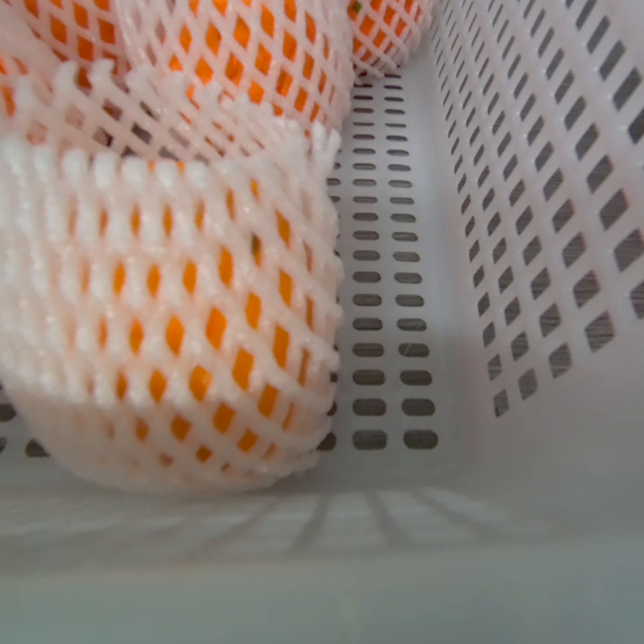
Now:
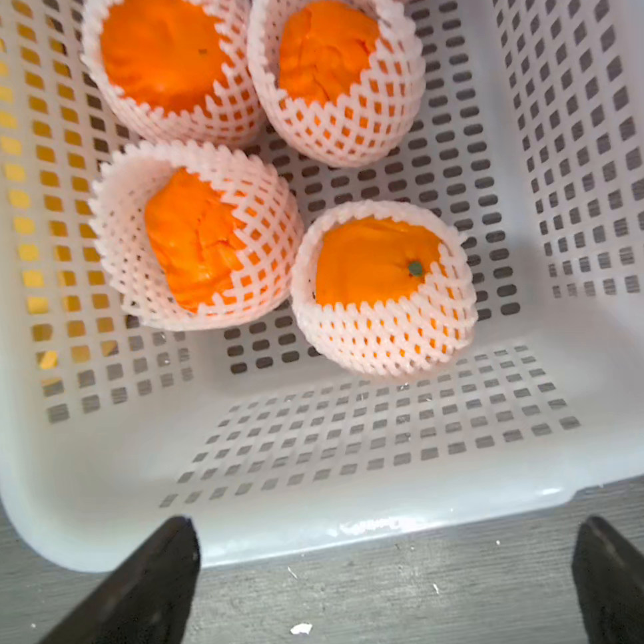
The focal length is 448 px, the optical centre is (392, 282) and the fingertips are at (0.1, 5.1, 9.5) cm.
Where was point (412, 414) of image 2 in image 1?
[120, 528]
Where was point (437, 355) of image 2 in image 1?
[225, 388]
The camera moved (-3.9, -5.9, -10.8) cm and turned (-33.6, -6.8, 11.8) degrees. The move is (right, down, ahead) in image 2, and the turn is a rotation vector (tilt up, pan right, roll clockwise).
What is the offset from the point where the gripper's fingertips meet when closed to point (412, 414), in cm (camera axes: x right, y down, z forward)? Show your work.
Match in image 1: (120, 528)
Lens distortion: small
Corrected for the turn = (120, 528) rotated by (33.6, 6.8, -11.8) degrees = (241, 276)
Shift in x = 241 - 412 = -171 px
Pixels from centre = 241 - 392 = -151 px
Depth = (focal length * move right - pixels from centre * move ahead) / shift = (448 * (-3.9) - (-151) * (-10.8)) / (-171) = (-1747.2 - 1630.8) / (-171) = -3378 / (-171) = 19.8 cm
Right of the camera: about 0.9 cm
Down from the camera: about 5.5 cm
Offset = (right, down, depth) - fingertips = (0.9, 5.5, 19.8) - (0.1, 5.1, 9.5) = (0.8, 0.4, 10.3) cm
Is that point where the fingertips would close? no
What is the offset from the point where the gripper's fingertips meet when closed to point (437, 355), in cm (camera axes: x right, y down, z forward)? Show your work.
Match in image 1: (225, 388)
Lens distortion: small
Corrected for the turn = (225, 388) rotated by (33.6, 6.8, -11.8) degrees = (279, 146)
Shift in y = 146 - 355 = -209 px
Pixels from centre = 146 - 282 = -136 px
Depth = (focal length * move down - pixels from centre * move ahead) / shift = (448 * (-5.9) - (-136) * (-10.8)) / (-209) = (-2643.2 - 1468.8) / (-209) = -4112 / (-209) = 19.7 cm
Right of the camera: about 2.0 cm
Down from the camera: about 3.0 cm
Offset = (right, down, depth) - fingertips = (2.0, 3.0, 19.7) - (0.1, 5.1, 9.5) = (1.9, -2.1, 10.2) cm
Is that point where the fingertips would close? no
